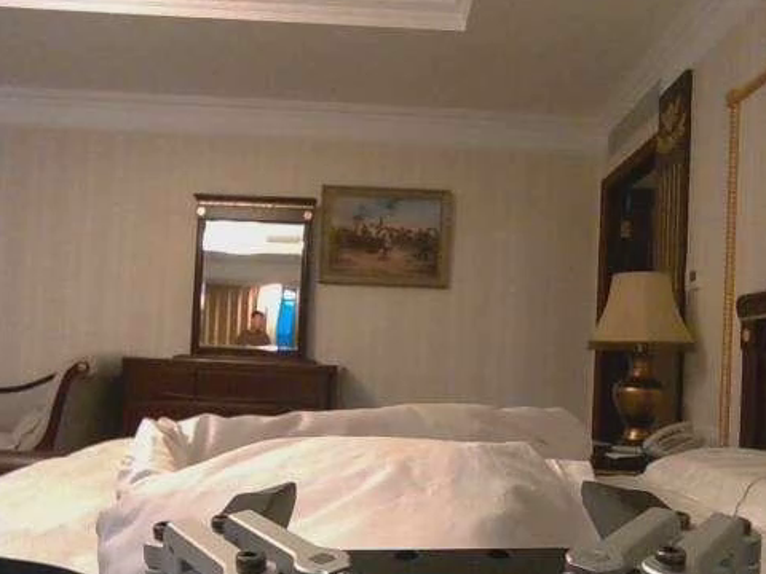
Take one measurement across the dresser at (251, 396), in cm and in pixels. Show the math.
True size ≈ 107.4 cm
Edge pixels: (123, 396), (335, 396)
Size in the image = 335 - 123 = 212 px
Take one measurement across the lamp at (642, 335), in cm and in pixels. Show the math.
True size ≈ 55.5 cm
Edge pixels: (616, 408), (665, 274)
Size in the image = sqrt((665 - 616)^2 + (408 - 274)^2) = 143 px
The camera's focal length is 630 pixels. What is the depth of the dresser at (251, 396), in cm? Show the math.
Depth = focal length * true size / size in the image = 630 * 107.4 / 212 = 319.2 cm
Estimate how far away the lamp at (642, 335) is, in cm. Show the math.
Depth = focal length * true size / size in the image = 630 * 55.5 / 143 = 244.5 cm
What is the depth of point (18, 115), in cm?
363.5
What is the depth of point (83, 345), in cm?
361.5
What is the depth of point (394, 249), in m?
3.673
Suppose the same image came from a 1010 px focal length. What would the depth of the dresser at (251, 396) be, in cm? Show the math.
Depth = focal length * true size / size in the image = 1010 * 107.4 / 212 = 511.7 cm
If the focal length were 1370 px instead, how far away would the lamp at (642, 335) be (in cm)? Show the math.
Depth = focal length * true size / size in the image = 1370 * 55.5 / 143 = 531.7 cm
